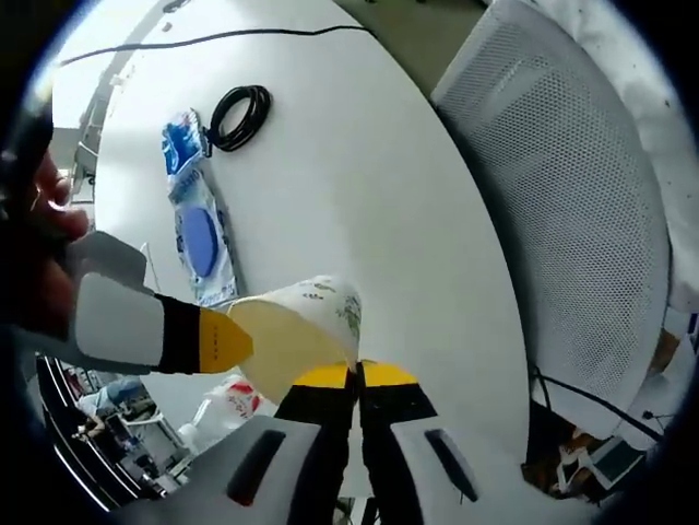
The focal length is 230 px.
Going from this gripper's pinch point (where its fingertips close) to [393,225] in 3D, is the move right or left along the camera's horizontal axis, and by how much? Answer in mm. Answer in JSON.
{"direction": "right", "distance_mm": 41}

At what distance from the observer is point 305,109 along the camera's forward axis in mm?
235

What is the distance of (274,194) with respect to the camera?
25.9 cm

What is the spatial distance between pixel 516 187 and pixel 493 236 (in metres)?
0.059

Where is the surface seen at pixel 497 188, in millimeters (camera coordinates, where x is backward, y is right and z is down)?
(-208, 154, -78)

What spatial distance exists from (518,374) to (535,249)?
0.547 feet

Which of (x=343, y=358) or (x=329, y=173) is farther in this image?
(x=329, y=173)

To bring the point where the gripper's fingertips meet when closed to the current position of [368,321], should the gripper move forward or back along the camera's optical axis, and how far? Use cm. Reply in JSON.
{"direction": "forward", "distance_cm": 13.0}

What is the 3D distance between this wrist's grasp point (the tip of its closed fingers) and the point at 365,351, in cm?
14.9

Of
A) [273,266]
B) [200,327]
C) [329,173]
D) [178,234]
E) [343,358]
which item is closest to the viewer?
[200,327]

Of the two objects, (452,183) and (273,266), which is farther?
(273,266)

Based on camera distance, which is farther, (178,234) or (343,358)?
(178,234)

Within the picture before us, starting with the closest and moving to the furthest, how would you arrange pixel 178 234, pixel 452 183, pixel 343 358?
1. pixel 343 358
2. pixel 452 183
3. pixel 178 234

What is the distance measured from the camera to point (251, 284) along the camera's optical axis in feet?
0.931

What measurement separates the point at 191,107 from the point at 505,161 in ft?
1.646

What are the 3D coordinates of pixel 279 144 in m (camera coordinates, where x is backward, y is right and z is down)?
(-0.249, -0.096, -0.143)

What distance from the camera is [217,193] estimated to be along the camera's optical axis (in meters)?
0.279

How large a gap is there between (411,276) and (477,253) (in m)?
0.076

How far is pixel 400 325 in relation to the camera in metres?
0.247

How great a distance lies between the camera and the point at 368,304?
251mm

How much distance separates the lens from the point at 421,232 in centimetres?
22.9

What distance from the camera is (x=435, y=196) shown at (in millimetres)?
220

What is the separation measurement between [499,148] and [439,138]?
66 millimetres

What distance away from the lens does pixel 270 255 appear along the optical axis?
0.271m

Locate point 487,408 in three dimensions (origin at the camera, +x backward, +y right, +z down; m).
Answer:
(-0.235, 0.186, 0.210)

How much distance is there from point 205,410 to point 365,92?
40.6 cm

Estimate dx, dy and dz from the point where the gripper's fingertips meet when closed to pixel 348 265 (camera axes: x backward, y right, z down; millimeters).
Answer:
(-126, -5, -45)
